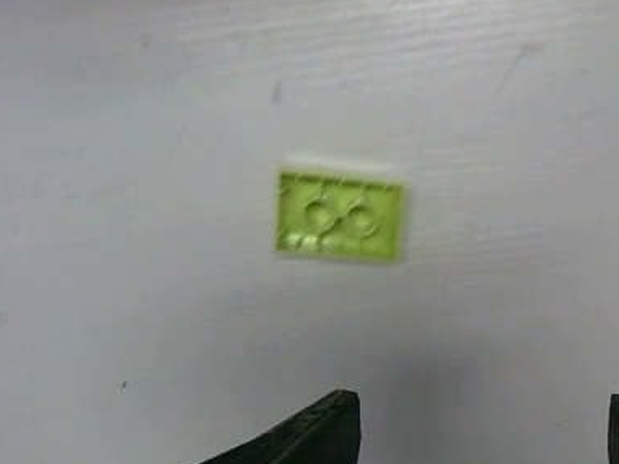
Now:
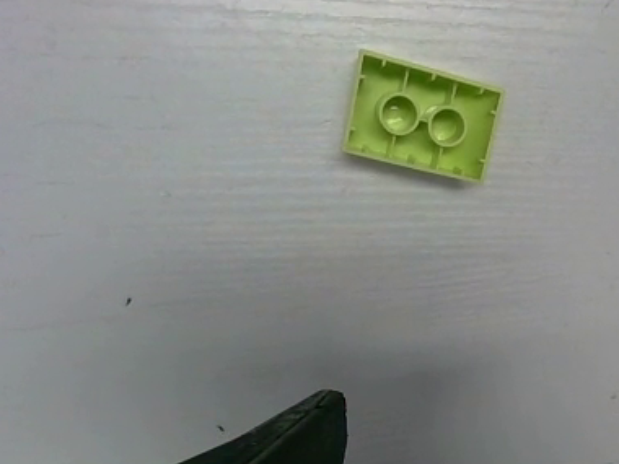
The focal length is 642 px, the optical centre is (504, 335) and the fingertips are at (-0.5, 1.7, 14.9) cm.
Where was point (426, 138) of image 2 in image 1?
[346, 230]
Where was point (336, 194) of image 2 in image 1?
[283, 280]
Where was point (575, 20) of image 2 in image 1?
[471, 107]
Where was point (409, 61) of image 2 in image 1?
[320, 172]
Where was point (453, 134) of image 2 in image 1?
[368, 224]
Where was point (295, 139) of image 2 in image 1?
[241, 239]
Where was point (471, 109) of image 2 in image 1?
[381, 202]
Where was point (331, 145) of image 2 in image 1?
[269, 244]
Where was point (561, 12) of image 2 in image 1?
[457, 102]
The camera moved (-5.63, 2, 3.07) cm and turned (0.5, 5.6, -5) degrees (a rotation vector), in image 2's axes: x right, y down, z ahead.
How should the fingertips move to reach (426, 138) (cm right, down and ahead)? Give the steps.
Same point in image 1: (346, 230)
Lens distortion: small
Without the rotation = (346, 230) rotated by (-0.5, -5.6, 5) degrees = (288, 216)
Parallax in x = 288 - 426 = -138 px
Pixels from centre = 288 - 504 = -216 px
Depth = (focal length × move right - pixels from centre × move ahead) / parallax = (642 × (-5.63) - (-216) × 3.07) / (-138) = (-3614.46 - (-663.12)) / (-138) = -2951.34 / (-138) = 21.4 cm
Right of the camera = (x - centre x) × depth / focal length = (426 - 504) × 21.4 / 642 = -2.6 cm
Down from the camera = (y - centre y) × depth / focal length = (138 - 335) × 21.4 / 642 = -6.6 cm
From the fingertips = (right, down, depth) - fingertips = (-2.6, -6.6, 21.4) - (-0.5, 1.7, 14.9) = (-2.1, -8.3, 6.5) cm
Would the fingertips close on that exact spot? no
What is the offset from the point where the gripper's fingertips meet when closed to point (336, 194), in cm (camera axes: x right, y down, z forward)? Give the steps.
Same point in image 1: (283, 280)
Lens distortion: small
Without the rotation = (283, 280) rotated by (-0.5, -5.6, 5) degrees = (216, 261)
Parallax in x = 216 - 336 = -120 px
Pixels from centre = 216 - 504 = -288 px
Depth = (focal length × move right - pixels from centre × move ahead) / parallax = (642 × (-5.63) - (-288) × 3.07) / (-120) = (-3614.46 - (-884.16)) / (-120) = -2730.3 / (-120) = 22.8 cm
Right of the camera = (x - centre x) × depth / focal length = (336 - 504) × 22.8 / 642 = -6.0 cm
Down from the camera = (y - centre y) × depth / focal length = (194 - 335) × 22.8 / 642 = -5.0 cm
From the fingertips = (right, down, depth) - fingertips = (-6.0, -5.0, 22.8) - (-0.5, 1.7, 14.9) = (-5.5, -6.7, 7.9) cm
Would the fingertips close on that exact spot? no
